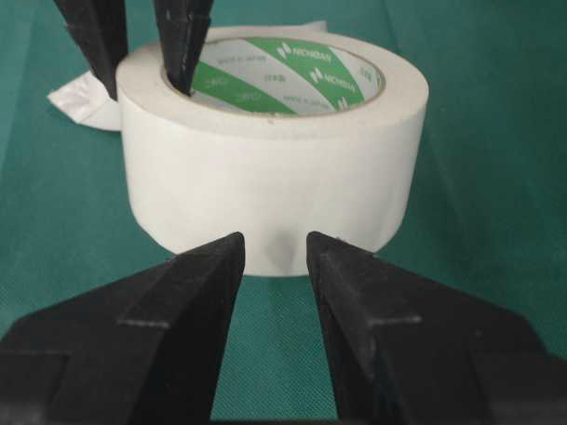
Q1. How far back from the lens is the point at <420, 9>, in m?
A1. 0.460 metres

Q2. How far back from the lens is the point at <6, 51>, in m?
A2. 0.418 metres

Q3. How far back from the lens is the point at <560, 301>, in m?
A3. 0.301 metres

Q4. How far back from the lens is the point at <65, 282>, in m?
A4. 0.314 metres

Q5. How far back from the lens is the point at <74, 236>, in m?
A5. 0.330 metres

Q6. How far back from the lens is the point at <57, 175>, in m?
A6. 0.354 metres

